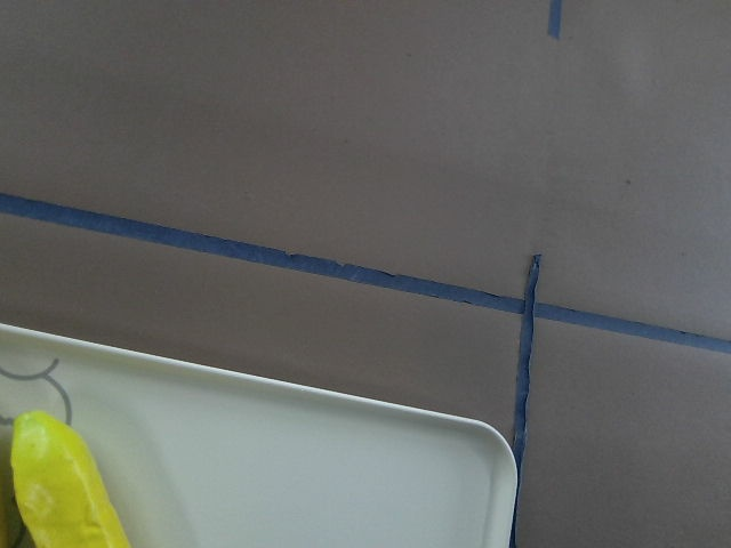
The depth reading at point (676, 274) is 40.6 centimetres.
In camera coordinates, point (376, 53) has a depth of 35.0 centimetres.
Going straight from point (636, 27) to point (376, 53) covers 23.4 centimetres.
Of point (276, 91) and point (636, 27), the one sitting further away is point (636, 27).
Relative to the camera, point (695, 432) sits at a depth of 39.0 centimetres.
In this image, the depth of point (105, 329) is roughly 27.6 centimetres.
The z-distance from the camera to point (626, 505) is 36.2 centimetres.
